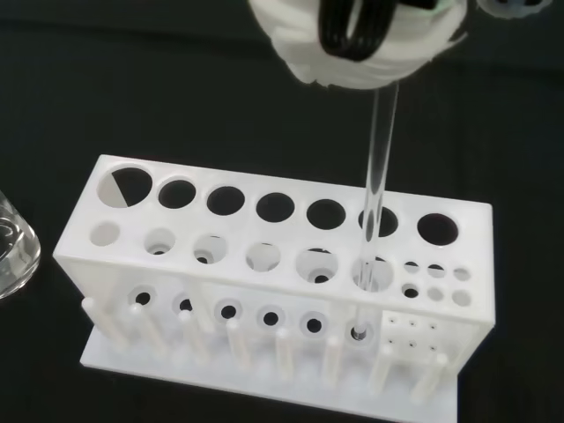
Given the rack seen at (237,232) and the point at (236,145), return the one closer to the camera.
rack seen at (237,232)
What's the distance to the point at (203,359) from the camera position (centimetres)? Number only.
33.8
